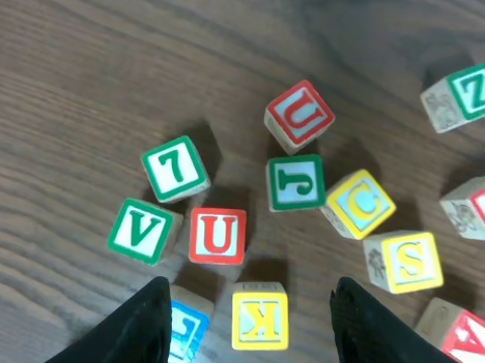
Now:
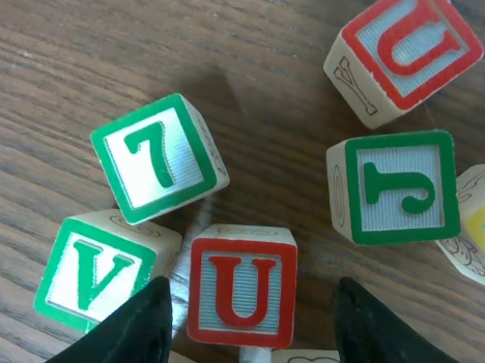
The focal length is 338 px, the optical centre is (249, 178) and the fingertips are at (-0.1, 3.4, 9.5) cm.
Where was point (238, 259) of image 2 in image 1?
[216, 218]
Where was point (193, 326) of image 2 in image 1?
[192, 252]
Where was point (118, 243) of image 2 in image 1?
[153, 211]
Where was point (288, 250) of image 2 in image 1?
[241, 213]
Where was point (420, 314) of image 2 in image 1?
[320, 261]
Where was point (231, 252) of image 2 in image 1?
[212, 214]
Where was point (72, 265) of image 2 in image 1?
[128, 223]
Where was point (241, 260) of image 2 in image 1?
[217, 218]
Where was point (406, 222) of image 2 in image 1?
[299, 198]
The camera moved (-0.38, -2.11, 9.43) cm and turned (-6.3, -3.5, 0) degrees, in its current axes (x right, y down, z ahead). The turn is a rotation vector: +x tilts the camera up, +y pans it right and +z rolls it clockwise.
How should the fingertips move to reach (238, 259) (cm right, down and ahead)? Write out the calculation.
Same point in image 1: (216, 218)
Lens distortion: small
Corrected for the turn = (216, 218) rotated by (6.3, 3.5, 0) degrees = (237, 181)
Shift in y = 181 - 259 = -78 px
Pixels from centre = 181 - 178 = 3 px
Depth = (focal length × move down - pixels from centre × move ahead) / shift = (338 × (-2.11) - 3 × 9.43) / (-78) = (-713.18 - 28.29) / (-78) = -741.47 / (-78) = 9.5 cm
Right of the camera = (x - centre x) × depth / focal length = (238 - 249) × 9.5 / 338 = -0.3 cm
Down from the camera = (y - centre y) × depth / focal length = (259 - 178) × 9.5 / 338 = 2.3 cm
From the fingertips = (right, down, depth) - fingertips = (-0.3, 2.3, 9.5) - (-0.1, 3.4, 9.5) = (-0.2, -1.1, 0.0) cm
Between the fingers? yes
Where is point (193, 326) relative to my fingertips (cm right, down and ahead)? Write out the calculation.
Same point in image 1: (192, 252)
Lens distortion: small
Corrected for the turn = (192, 252) rotated by (6.3, 3.5, 0) degrees = (214, 213)
Shift in y = 213 - 326 = -113 px
Pixels from centre = 213 - 178 = 35 px
Depth = (focal length × move down - pixels from centre × move ahead) / shift = (338 × (-2.11) - 35 × 9.43) / (-113) = (-713.18 - 330.05) / (-113) = -1043.23 / (-113) = 9.2 cm
Right of the camera = (x - centre x) × depth / focal length = (193 - 249) × 9.2 / 338 = -1.5 cm
Down from the camera = (y - centre y) × depth / focal length = (326 - 178) × 9.2 / 338 = 4.0 cm
From the fingertips = (right, down, depth) - fingertips = (-1.5, 4.0, 9.2) - (-0.1, 3.4, 9.5) = (-1.4, 0.6, -0.3) cm
Between the fingers? yes
